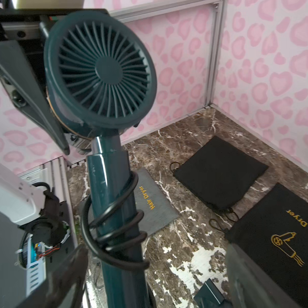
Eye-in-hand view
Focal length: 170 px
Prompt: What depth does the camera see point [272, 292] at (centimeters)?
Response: Depth: 6.2 cm.

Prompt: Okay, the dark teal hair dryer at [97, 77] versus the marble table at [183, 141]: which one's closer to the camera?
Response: Closer: the dark teal hair dryer

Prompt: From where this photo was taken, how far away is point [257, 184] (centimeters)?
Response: It's about 53.5 cm away.

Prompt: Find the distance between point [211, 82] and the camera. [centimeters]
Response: About 81.4 cm.

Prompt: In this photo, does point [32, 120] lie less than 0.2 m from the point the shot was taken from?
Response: Yes

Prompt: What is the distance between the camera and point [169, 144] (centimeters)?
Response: It's roughly 69.7 cm from the lens.

